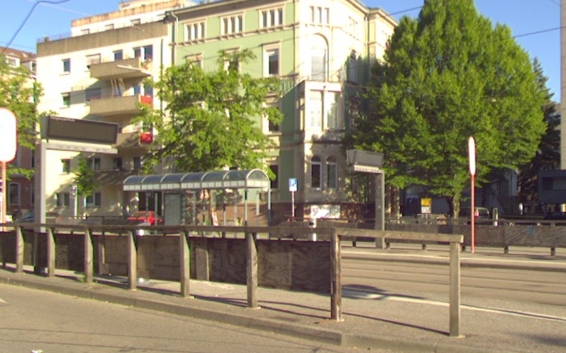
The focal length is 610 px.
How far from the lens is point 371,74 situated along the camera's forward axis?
41718 mm

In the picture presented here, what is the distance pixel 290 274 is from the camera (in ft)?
25.0

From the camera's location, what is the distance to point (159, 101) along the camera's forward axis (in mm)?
38724

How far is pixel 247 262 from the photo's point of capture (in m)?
8.04

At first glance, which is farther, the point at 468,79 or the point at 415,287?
the point at 468,79

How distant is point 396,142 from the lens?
37.0 metres

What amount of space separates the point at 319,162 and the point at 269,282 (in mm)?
32405

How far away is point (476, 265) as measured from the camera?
15510mm

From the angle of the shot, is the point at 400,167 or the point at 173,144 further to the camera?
the point at 173,144

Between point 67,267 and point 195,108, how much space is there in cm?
2665

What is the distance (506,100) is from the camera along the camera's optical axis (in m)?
35.1

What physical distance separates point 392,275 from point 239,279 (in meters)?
6.18

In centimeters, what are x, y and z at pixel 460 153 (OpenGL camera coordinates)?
(1155, 146, -3927)

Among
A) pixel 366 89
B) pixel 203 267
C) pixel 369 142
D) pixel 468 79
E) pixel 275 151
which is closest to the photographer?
pixel 203 267

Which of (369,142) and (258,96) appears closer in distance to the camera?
(369,142)

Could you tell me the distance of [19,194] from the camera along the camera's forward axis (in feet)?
217

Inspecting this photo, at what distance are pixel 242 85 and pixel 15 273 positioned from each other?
32017 millimetres

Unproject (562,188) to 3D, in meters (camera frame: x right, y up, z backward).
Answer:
(33.41, -1.32, -71.35)

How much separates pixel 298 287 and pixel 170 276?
254 centimetres

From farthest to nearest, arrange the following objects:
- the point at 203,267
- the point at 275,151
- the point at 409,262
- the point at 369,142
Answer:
the point at 275,151
the point at 369,142
the point at 409,262
the point at 203,267

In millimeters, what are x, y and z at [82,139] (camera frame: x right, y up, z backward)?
(-4317, 767, -13489)

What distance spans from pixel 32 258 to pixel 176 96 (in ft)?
89.8

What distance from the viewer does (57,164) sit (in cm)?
5291
